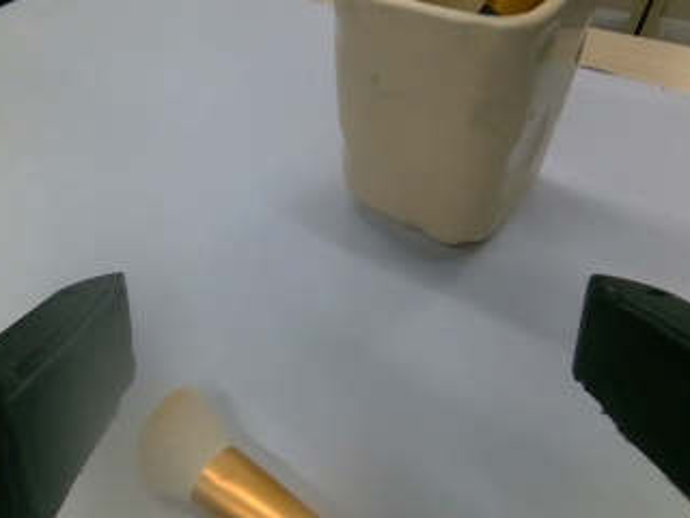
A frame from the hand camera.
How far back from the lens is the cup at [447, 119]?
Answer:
17 cm.
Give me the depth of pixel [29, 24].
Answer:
43 cm.
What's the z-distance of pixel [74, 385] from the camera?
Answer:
7 cm.
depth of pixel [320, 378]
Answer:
19 cm.
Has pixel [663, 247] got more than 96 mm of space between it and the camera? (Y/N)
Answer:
Y.
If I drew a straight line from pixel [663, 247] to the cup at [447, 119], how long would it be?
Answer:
13 cm.
